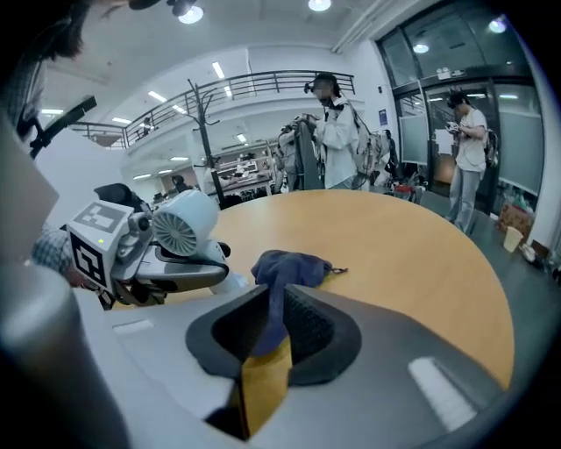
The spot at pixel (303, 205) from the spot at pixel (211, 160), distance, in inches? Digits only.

30.4

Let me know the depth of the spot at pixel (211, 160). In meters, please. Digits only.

0.860

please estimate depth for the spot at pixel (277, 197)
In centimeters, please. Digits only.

73.0

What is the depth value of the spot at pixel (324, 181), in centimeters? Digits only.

91.6

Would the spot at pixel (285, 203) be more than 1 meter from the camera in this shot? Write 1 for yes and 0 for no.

0

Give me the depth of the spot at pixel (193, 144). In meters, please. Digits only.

2.804

